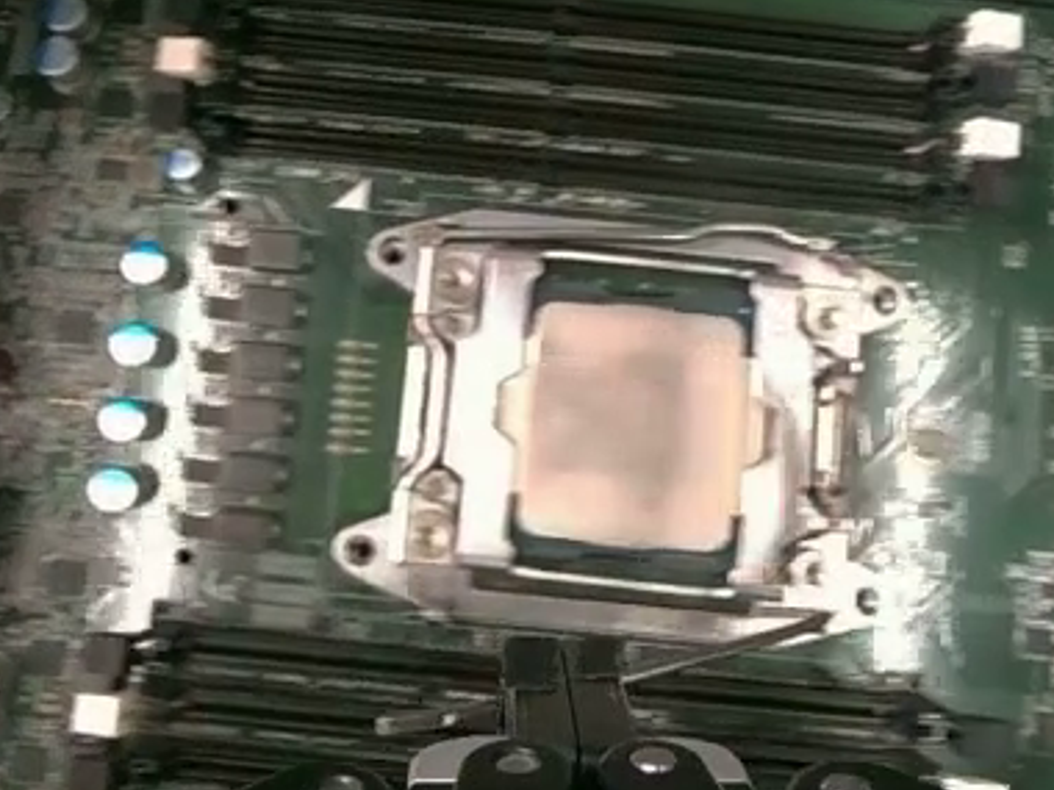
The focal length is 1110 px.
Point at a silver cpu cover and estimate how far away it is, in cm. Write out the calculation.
Pixel: (622, 461)
Endpoints: (404, 402), (846, 448)
Apparent size = √((846 − 404)² + (448 − 402)²) = 444 px
Real size ≈ 8.1 cm
Depth = focal length × real size ÷ apparent size = 1110 × 8.1 ÷ 444 = 20.2 cm
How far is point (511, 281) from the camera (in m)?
0.203
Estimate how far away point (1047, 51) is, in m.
0.218
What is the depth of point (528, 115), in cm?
21.2
